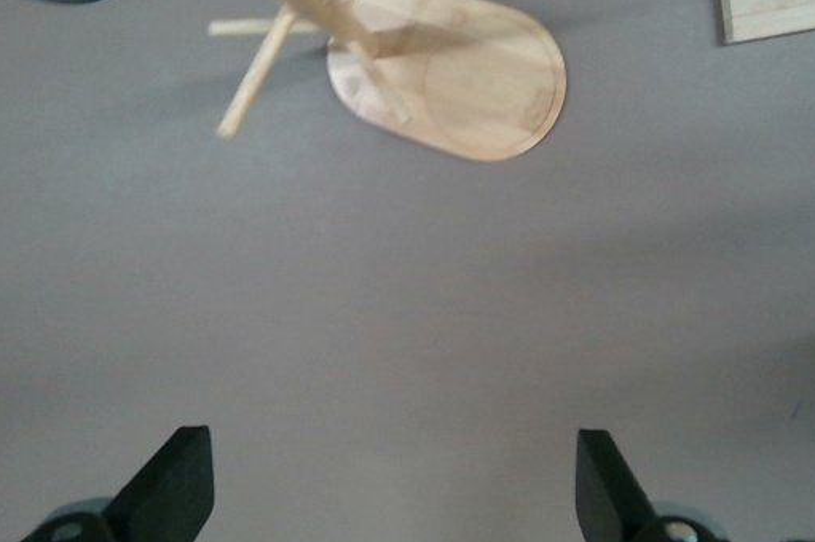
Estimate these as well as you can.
up-down alignment to the wooden mug tree, tool frame ... 17.1 centimetres up
fingertip-to-wooden mug tree lateral offset ... 2.6 centimetres right
axial distance tip to the wooden mug tree ... 41.0 centimetres
